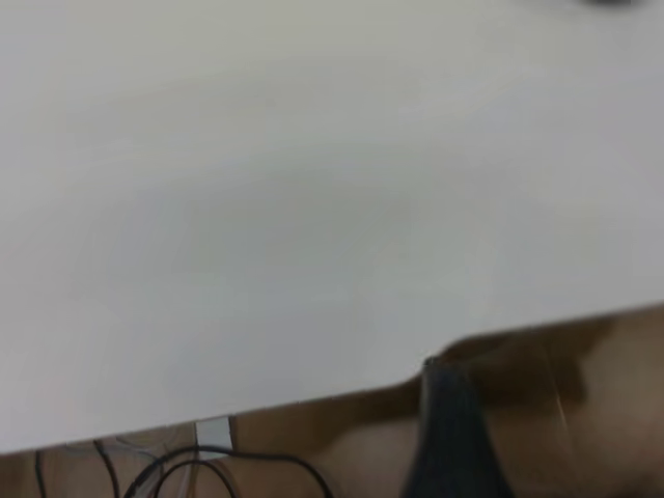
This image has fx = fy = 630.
The spot at (465, 155) sits 49.1 cm from the camera.
Seen from the camera, the spot at (116, 34) lies at a depth of 52.3 cm.
The spot at (60, 256) sits 46.6 cm from the camera.
The straight-line distance between the spot at (77, 346) and the spot at (116, 34) is 25.5 cm.
From the viewpoint of this photo, the spot at (275, 202) is 48.0 cm away.
The camera sees the spot at (328, 239) at a depth of 47.1 cm.
The spot at (77, 346) lies at roughly 44.7 cm from the camera.
